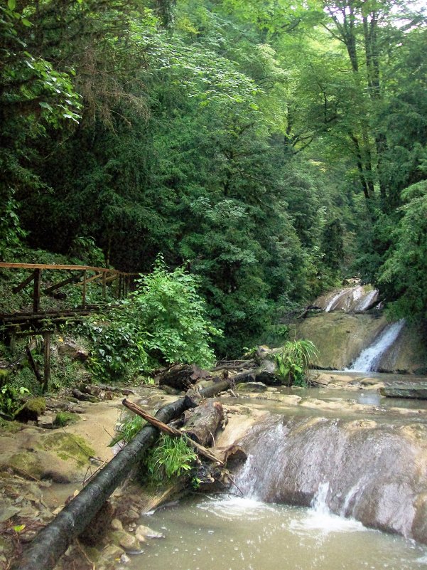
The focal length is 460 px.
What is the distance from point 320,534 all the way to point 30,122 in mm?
7273

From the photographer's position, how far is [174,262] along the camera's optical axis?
50.8 feet

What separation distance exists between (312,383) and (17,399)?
6.65 meters

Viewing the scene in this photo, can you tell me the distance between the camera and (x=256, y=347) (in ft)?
41.1

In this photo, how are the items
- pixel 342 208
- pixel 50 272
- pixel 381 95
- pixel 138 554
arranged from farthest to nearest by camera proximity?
1. pixel 342 208
2. pixel 381 95
3. pixel 50 272
4. pixel 138 554

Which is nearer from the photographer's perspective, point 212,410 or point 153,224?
point 212,410

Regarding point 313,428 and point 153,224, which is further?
point 153,224

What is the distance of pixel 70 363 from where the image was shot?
8438mm

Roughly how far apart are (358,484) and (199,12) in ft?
63.3

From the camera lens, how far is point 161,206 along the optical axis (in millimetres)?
14914

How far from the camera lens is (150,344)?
10.4m

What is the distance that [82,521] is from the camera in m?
3.73

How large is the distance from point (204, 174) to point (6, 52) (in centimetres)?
998

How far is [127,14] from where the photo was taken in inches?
315

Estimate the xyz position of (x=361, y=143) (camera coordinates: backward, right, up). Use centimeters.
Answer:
(-1850, 594, 566)

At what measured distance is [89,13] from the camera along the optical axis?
7.27 m

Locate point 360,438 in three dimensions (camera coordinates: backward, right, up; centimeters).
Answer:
(-578, 184, -192)

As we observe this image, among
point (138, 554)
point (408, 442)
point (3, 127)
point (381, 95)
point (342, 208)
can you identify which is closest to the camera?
point (138, 554)

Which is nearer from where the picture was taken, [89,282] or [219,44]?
[89,282]

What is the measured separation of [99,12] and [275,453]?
7.26m

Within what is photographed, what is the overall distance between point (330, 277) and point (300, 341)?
11693mm

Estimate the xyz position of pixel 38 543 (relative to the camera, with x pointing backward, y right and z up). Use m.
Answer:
(-3.22, -1.22, -1.80)

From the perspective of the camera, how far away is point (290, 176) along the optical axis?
20.2m
